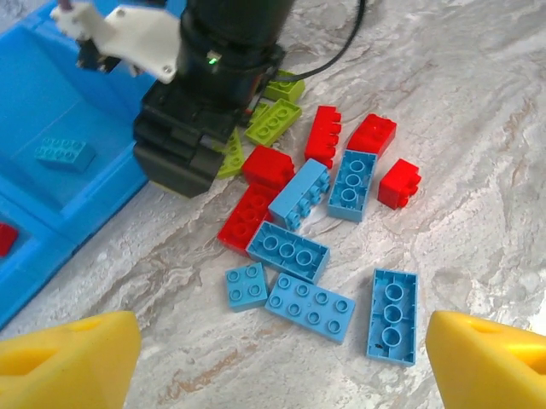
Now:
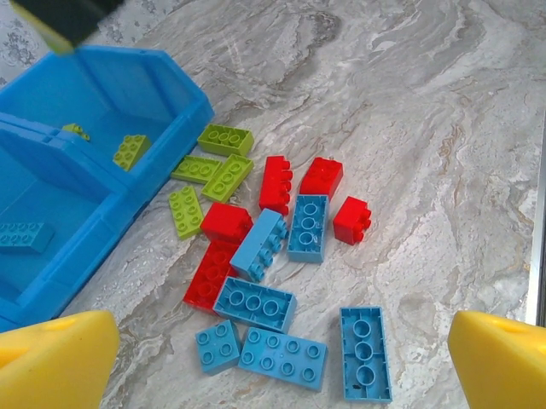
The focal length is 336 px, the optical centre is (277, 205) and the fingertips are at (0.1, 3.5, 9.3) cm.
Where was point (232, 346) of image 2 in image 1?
[261, 288]
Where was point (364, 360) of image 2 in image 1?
[392, 323]
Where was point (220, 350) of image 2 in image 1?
[249, 290]
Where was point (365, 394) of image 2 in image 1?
[387, 354]
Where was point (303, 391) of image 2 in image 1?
[324, 341]
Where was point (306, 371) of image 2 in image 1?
[332, 323]
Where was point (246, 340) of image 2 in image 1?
[276, 284]
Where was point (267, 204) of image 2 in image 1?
[313, 155]
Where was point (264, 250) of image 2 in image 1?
[305, 200]
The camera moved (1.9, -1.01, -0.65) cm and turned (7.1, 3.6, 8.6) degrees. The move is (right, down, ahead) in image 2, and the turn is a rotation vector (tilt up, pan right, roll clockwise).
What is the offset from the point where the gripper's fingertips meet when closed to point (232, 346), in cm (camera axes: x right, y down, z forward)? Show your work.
Same point in image 1: (261, 288)
Lens distortion: small
Corrected for the turn = (261, 288) rotated by (-7.1, -3.6, -8.6) degrees = (255, 337)
Shift in x = 255 - 232 = 23 px
Pixels from centre = 255 - 277 = -22 px
Depth = (focal length · move right - pixels from centre · move ahead) / shift = (336 · 1.9 - (-22) · (-0.65)) / 23 = (638.4 - 14.3) / 23 = 624.1 / 23 = 27.1 cm
Right of the camera = (x - centre x) · depth / focal length = (232 - 277) · 27.1 / 336 = -3.6 cm
Down from the camera = (y - centre y) · depth / focal length = (346 - 205) · 27.1 / 336 = 11.4 cm
From the fingertips = (right, down, depth) - fingertips = (-3.6, 11.4, 27.1) - (0.1, 3.5, 9.3) = (-3.7, 7.9, 17.8) cm
Is that point where the fingertips would close? no
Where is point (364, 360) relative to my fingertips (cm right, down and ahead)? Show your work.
Same point in image 1: (392, 323)
Lens distortion: small
Corrected for the turn = (392, 323) rotated by (-7.1, -3.6, -8.6) degrees = (394, 351)
Shift in x = 394 - 364 = 30 px
Pixels from centre = 394 - 277 = 117 px
Depth = (focal length · move right - pixels from centre · move ahead) / shift = (336 · 1.9 - 117 · (-0.65)) / 30 = (638.4 - (-76.05)) / 30 = 714.45 / 30 = 23.8 cm
Right of the camera ≈ 6.3 cm
Down from the camera ≈ 11.2 cm
From the fingertips = (right, down, depth) - fingertips = (6.3, 11.2, 23.8) - (0.1, 3.5, 9.3) = (6.2, 7.7, 14.5) cm
Is that point where the fingertips would close? no
